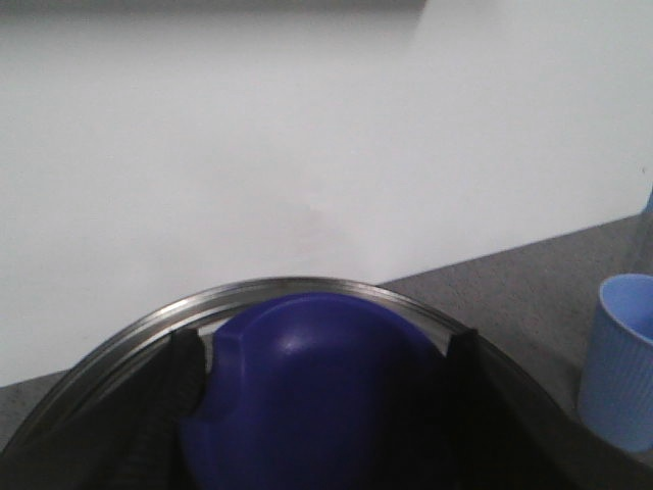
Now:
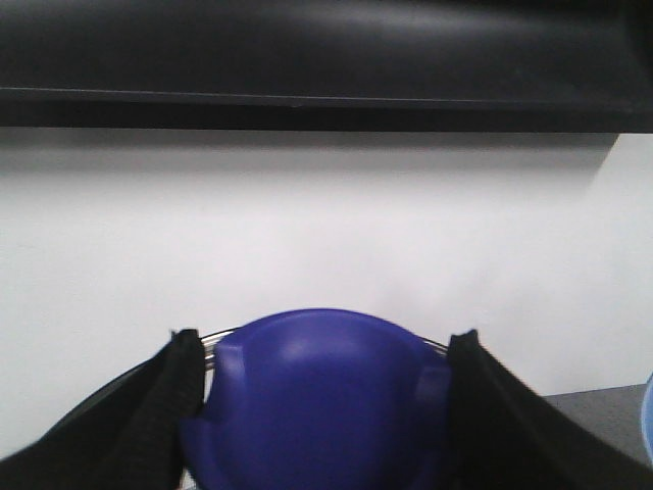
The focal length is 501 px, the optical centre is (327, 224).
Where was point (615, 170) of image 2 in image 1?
[444, 15]
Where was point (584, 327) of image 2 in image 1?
[424, 201]
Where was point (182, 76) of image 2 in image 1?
out of view
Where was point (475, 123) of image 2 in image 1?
out of view
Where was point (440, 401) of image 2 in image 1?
on the gripper
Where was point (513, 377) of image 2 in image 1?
on the gripper
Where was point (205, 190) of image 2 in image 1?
out of view
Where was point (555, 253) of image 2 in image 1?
[387, 120]
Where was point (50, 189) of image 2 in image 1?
out of view
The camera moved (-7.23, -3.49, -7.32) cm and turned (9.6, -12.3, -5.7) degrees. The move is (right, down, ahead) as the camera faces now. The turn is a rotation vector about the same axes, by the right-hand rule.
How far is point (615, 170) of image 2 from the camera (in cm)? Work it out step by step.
In image 1: (444, 15)
Lens distortion: small
With the camera's turn undone = (444, 15) rotated by (-9.6, 12.3, 5.7) degrees = (573, 114)
Parallax in y = 114 - 170 = -56 px
Pixels from centre = 114 - 224 = -110 px
Depth = (focal length × move down - pixels from centre × move ahead) / parallax = (501 × (-3.49) - (-110) × (-7.32)) / (-56) = (-1748.49 - 805.2) / (-56) = -2553.69 / (-56) = 45.6 cm
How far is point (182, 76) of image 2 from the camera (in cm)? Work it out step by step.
In image 1: out of view, so can't triangulate
Depth by eye ≈ 30.3 cm
